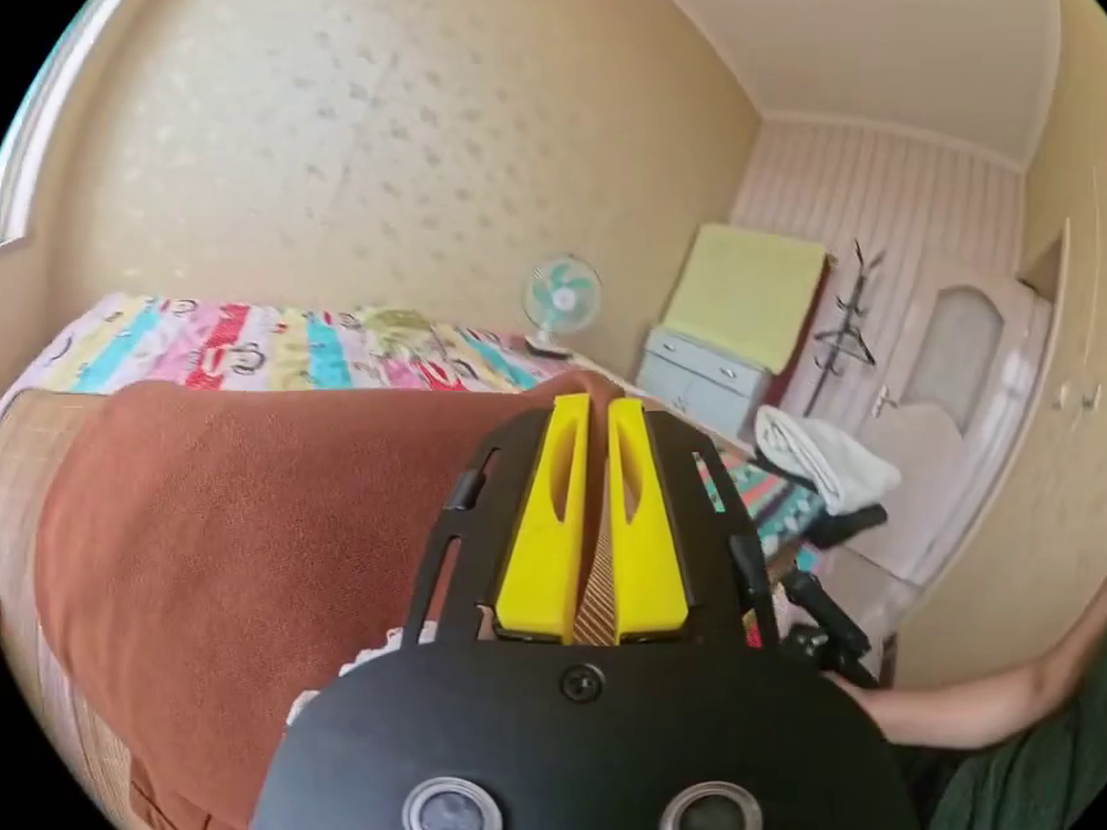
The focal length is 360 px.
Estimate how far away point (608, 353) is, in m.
2.880
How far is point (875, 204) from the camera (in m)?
2.205
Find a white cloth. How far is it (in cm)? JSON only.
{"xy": [843, 469], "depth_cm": 87.8}
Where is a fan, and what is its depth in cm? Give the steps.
Pixel: (562, 295)
Edges: (524, 307), (599, 307)
Apparent size = 599 - 524 = 75 px
Real size ~ 42.6 cm
Distance = focal length * real size / apparent size = 360 * 42.6 / 75 = 204.5 cm
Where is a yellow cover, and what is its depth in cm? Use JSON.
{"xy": [748, 295], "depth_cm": 265.9}
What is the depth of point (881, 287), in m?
2.245
